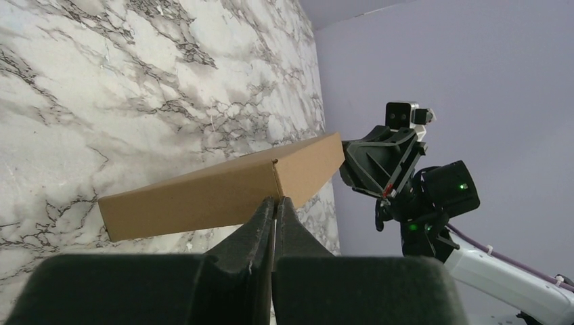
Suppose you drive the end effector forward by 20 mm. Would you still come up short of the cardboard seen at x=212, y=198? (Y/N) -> N
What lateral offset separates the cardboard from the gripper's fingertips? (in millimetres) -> left by 35
